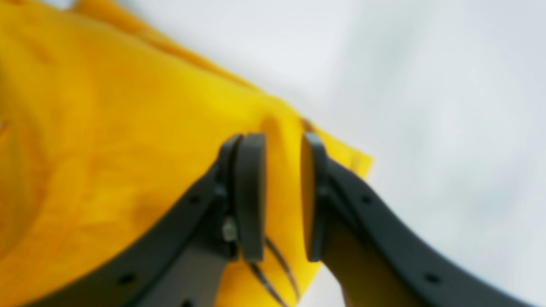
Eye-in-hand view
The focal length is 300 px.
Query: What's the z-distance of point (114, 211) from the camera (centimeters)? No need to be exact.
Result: 20 cm
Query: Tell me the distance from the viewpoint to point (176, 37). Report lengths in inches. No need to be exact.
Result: 10 in
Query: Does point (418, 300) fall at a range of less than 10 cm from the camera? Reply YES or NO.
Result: YES
